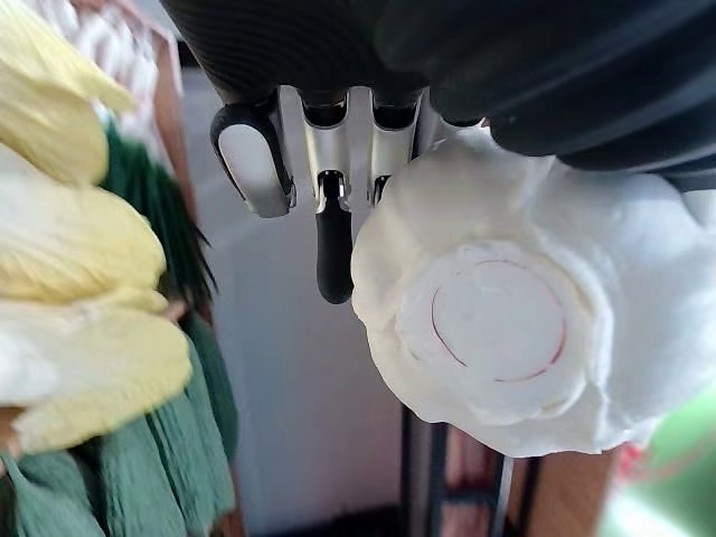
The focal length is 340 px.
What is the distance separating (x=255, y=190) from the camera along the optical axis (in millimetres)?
110

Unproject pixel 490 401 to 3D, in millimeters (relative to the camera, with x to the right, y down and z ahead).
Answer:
(28, 28, 77)

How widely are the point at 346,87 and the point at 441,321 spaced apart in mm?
57

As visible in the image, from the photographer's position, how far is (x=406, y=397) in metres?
0.089

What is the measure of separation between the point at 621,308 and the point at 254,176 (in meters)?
0.100

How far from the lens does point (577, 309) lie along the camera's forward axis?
0.066 meters

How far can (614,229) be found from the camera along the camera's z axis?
6.5cm

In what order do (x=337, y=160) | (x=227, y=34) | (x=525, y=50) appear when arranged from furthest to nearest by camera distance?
1. (x=337, y=160)
2. (x=227, y=34)
3. (x=525, y=50)

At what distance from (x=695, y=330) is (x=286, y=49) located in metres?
0.094

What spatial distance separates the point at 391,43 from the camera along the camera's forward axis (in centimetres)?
5.5

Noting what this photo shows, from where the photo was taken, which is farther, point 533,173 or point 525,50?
point 533,173

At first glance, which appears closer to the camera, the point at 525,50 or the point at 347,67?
the point at 525,50

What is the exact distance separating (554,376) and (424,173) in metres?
0.054

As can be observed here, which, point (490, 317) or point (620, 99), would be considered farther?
point (490, 317)

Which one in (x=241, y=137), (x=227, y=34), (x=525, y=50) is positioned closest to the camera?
(x=525, y=50)

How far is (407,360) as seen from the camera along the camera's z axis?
3.33 inches

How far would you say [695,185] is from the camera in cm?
6.3

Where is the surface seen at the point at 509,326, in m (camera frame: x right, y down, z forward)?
(0.030, 0.010, 0.073)

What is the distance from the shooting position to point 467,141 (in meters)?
0.079

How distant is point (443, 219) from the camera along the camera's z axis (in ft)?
0.253

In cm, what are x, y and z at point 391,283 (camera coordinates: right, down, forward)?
(0.6, 0.1, 8.4)

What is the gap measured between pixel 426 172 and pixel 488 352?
0.045m

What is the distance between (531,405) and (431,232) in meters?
0.044
